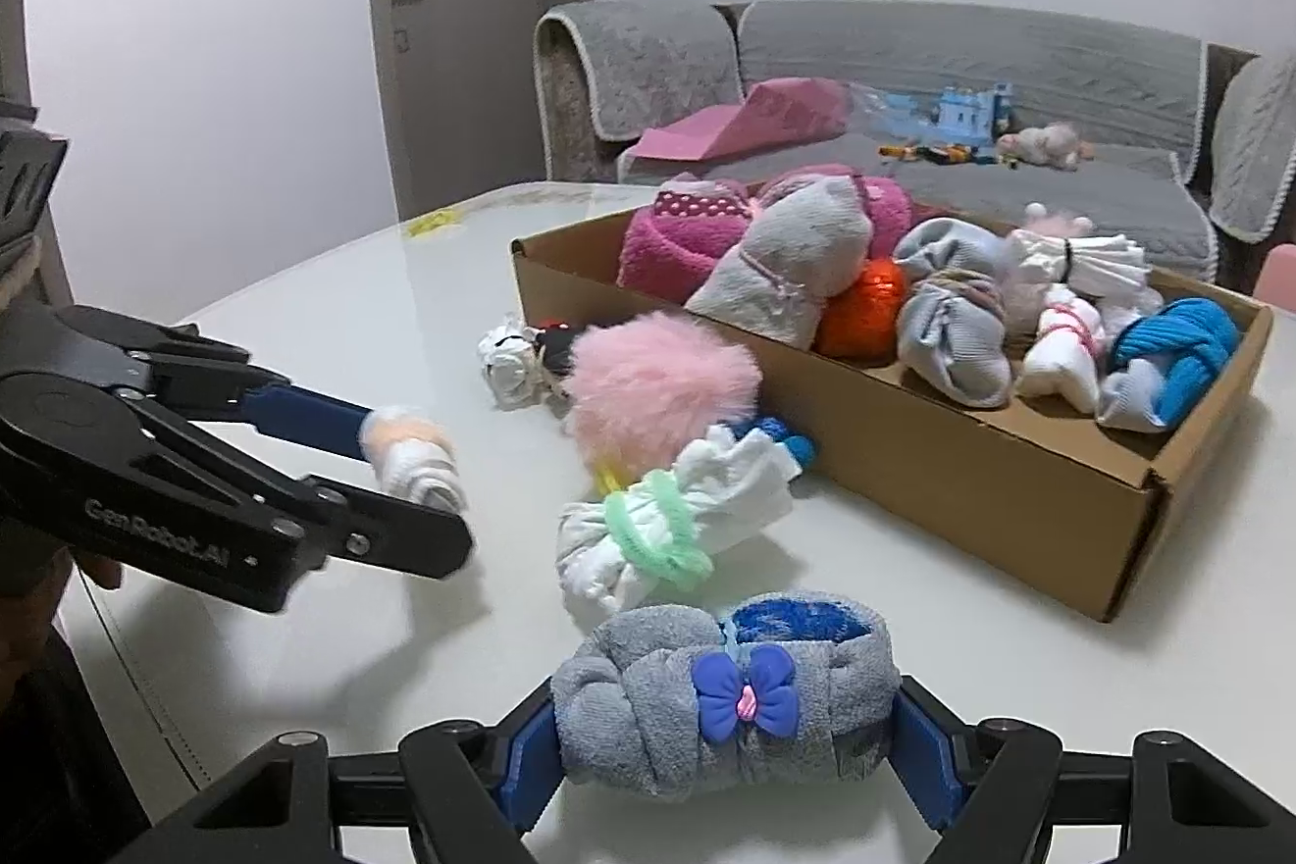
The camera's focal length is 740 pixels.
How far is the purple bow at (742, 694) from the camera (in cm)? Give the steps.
Physical span ~ 1.6 cm
Opposite edges: (697, 699), (794, 689)
Span in pixels = sqrt((794 - 697)**2 + (699 - 689)**2) = 98 px
Distance = focal length * physical span / span in pixels = 740 * 1.6 / 98 = 12.1 cm
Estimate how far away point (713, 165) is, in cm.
127.2
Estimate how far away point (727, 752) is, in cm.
11.8
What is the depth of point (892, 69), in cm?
144.2
